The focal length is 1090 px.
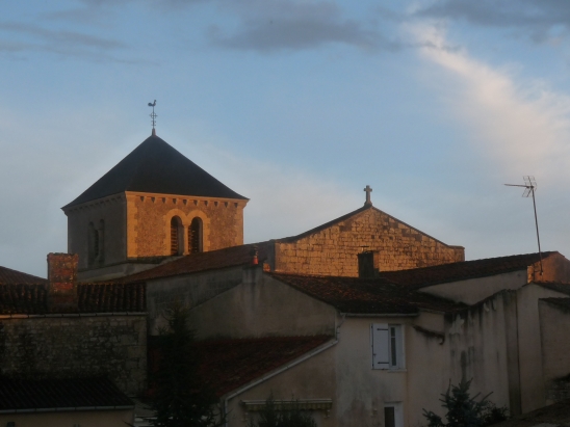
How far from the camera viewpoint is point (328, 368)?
908 inches

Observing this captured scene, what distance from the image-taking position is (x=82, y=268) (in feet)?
155

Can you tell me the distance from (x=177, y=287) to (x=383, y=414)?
42.5 feet

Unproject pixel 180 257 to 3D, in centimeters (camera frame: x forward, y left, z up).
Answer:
(4391, 420, -176)

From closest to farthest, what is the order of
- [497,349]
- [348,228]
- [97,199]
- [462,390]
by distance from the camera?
[462,390] < [497,349] < [348,228] < [97,199]

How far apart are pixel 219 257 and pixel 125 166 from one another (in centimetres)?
1344

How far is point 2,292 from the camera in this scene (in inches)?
1063

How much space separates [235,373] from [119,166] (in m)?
25.9

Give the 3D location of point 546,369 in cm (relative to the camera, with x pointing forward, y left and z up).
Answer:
(2348, -565, -337)

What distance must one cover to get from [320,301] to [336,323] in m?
0.77

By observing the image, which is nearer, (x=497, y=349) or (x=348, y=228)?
(x=497, y=349)

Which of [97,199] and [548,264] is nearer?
[548,264]

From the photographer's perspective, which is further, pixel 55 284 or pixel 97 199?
pixel 97 199

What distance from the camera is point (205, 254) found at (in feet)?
126

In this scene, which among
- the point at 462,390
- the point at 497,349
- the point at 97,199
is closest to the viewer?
the point at 462,390

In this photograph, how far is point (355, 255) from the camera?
35.0 meters

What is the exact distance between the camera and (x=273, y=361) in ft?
76.3

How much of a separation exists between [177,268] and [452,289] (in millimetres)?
12101

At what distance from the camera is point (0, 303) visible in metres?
26.3

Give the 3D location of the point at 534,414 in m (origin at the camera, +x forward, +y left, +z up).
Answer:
(21.56, -4.94, -3.98)

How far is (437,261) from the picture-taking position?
3656 cm

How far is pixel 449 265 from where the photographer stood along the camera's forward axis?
30765 millimetres

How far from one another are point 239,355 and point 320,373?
8.97ft
